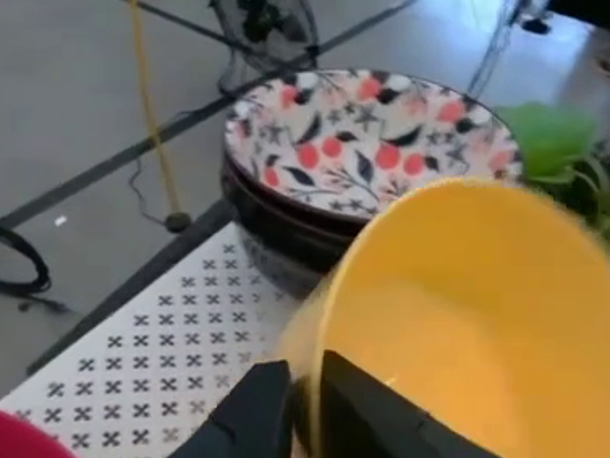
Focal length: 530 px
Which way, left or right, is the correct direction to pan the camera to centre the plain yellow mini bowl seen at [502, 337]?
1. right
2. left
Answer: 1.
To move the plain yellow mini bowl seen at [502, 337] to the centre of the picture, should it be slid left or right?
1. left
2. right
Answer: 1.
